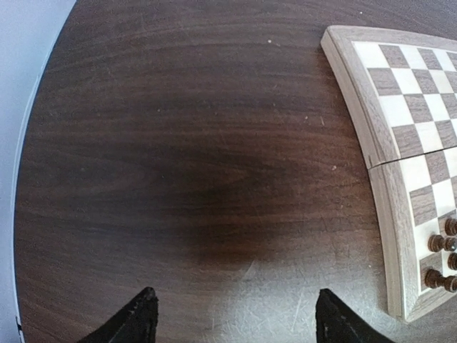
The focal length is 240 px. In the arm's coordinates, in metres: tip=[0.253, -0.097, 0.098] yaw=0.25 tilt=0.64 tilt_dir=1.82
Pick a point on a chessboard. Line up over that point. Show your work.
Chessboard: at (395, 75)
Where the gripper would land: (236, 270)
Error right in the picture ≈ 0.154 m
Error up in the picture ≈ 0.169 m
Picture right, in the arm's axes = (cos(yaw), sin(yaw)) = (cos(0.25), sin(0.25)) = (0.969, 0.247)
Picture up, in the arm's axes = (-sin(yaw), cos(yaw)) = (-0.247, 0.969)
Move = error right · picture right + error up · picture up = 0.154 · (0.969, 0.247) + 0.169 · (-0.247, 0.969) = (0.107, 0.202) m
Target = tip + move = (0.253, -0.097) + (0.107, 0.202) = (0.360, 0.105) m
Length of the move = √(0.107² + 0.202²) = 0.229 m
Lined up before moving (within 0.02 m)? 0.229 ≥ 0.02, so no
